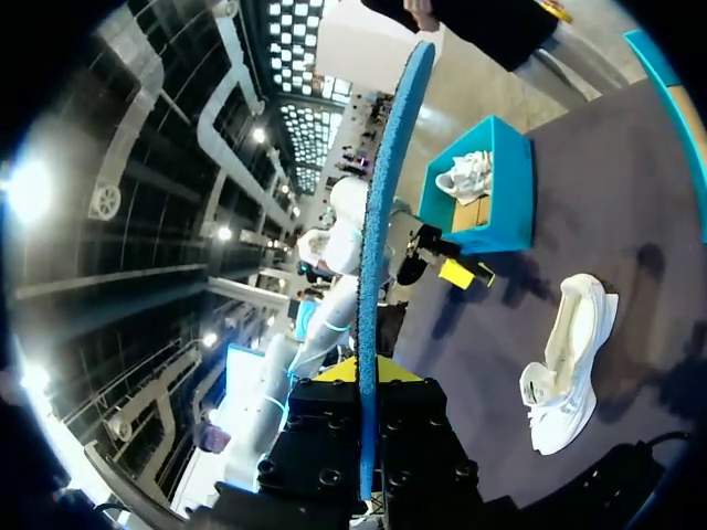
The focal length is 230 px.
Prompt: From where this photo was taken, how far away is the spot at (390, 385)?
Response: From the viewpoint of this photo, the spot at (390, 385) is 82 millimeters away.

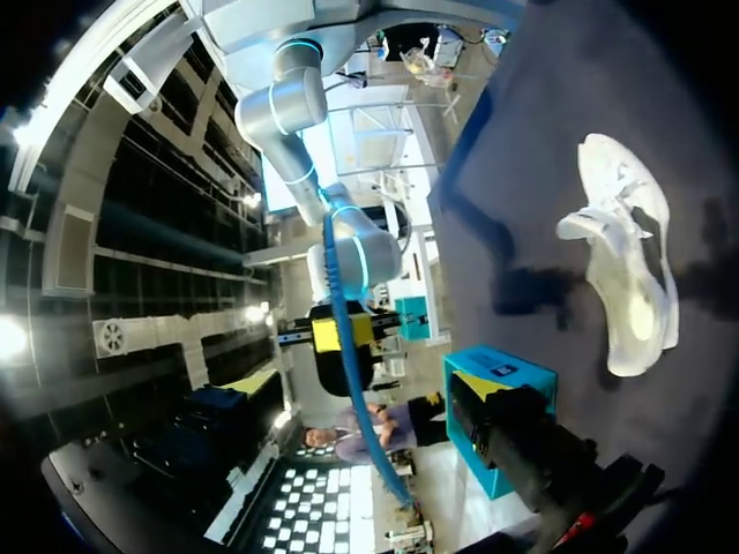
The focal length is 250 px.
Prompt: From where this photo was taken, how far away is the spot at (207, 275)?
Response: From the viewpoint of this photo, the spot at (207, 275) is 5125 millimeters away.

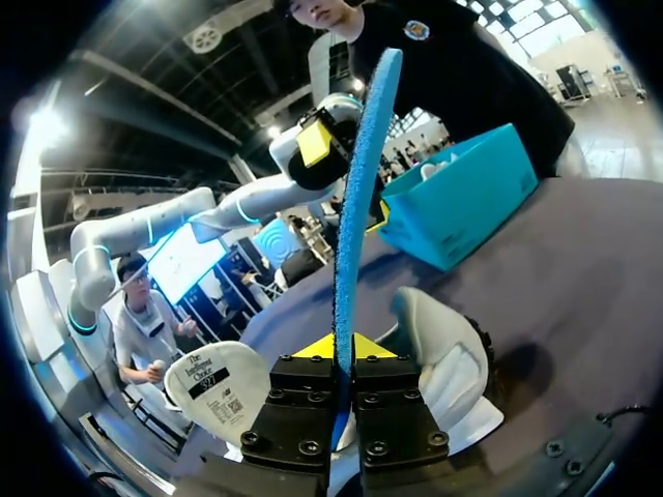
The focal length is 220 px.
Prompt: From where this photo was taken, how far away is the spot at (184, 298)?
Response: From the viewpoint of this photo, the spot at (184, 298) is 2051 millimeters away.

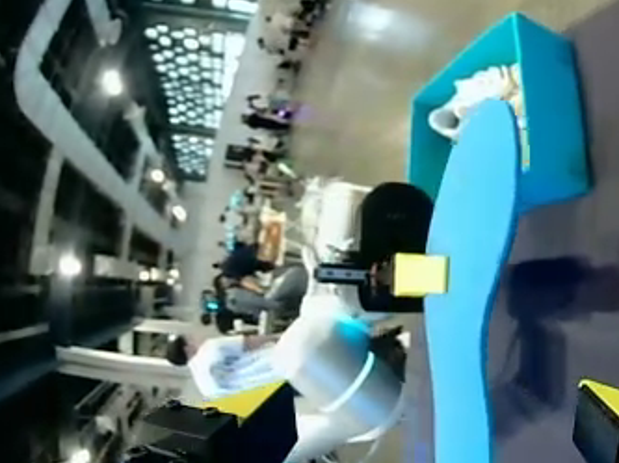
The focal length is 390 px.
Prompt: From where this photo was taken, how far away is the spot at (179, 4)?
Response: From the viewpoint of this photo, the spot at (179, 4) is 6634 millimeters away.

